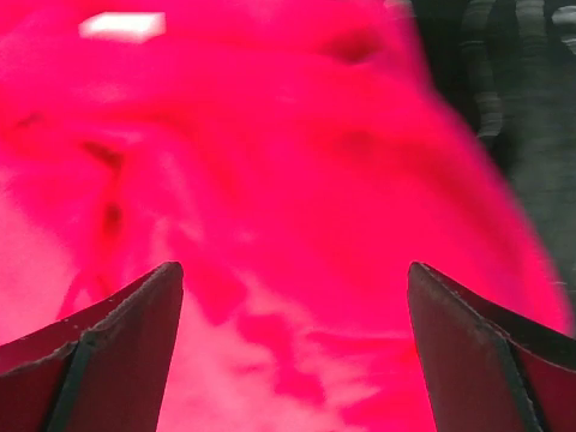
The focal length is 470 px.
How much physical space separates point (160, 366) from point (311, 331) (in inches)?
3.78

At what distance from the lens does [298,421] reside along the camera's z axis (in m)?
0.235

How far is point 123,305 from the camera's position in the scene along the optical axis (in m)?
0.109

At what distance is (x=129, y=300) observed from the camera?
0.113 metres

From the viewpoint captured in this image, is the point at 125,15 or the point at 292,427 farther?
the point at 292,427

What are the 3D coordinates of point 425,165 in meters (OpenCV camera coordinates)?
(0.053, -0.020, 0.179)

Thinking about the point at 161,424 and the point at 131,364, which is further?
the point at 161,424

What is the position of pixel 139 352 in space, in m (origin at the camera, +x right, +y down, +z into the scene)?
(-0.035, 0.032, 0.112)

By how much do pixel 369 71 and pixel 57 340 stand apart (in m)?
0.131

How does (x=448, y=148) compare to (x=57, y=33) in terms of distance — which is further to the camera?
(x=57, y=33)

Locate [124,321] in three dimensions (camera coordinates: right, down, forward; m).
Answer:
(-0.036, 0.023, 0.103)

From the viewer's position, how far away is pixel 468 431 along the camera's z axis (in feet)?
0.325

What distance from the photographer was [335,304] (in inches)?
8.04

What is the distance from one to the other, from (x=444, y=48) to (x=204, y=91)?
10.3 cm

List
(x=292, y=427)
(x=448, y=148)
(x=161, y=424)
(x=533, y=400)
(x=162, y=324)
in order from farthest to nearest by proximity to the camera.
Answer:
(x=161, y=424), (x=292, y=427), (x=448, y=148), (x=162, y=324), (x=533, y=400)

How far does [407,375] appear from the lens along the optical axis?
209 mm

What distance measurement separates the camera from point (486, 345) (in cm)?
8.8

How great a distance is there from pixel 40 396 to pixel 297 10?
157mm

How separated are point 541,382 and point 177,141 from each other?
0.157m

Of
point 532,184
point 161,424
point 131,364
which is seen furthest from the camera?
point 161,424

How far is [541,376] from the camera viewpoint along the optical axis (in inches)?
2.70

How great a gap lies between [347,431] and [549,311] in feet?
0.347

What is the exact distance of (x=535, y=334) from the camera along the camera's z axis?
88 millimetres
